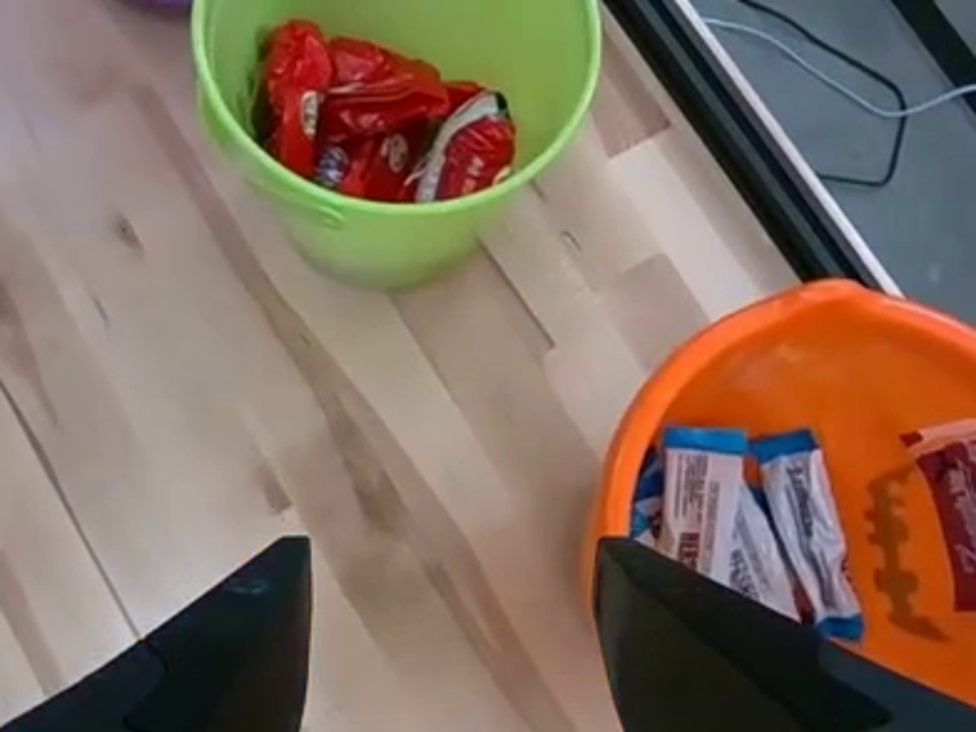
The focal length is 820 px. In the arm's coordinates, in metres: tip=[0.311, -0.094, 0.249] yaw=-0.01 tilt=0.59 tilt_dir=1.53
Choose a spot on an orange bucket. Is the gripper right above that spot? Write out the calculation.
Orange bucket: pixel (850, 499)
Spot straight below the gripper: (408, 619)
Gap right in the image ≈ 0.185 m
Gap up in the image ≈ 0.049 m
Image right, in the arm's axes = (cos(yaw), sin(yaw)) = (cos(-0.01), sin(-0.01)) = (1.000, -0.010)
Image up, in the arm's axes = (-sin(yaw), cos(yaw)) = (0.010, 1.000)
Move = gap right × image right + gap up × image up = 0.185 × (1.000, -0.010) + 0.049 × (0.010, 1.000) = (0.185, 0.047) m
Goal = tip + move = (0.311, -0.094) + (0.185, 0.047) = (0.496, -0.047) m
Length of the move = √(0.185² + 0.047²) = 0.191 m
Lined up (within 0.02 m)? 0.191 ≥ 0.02, so no
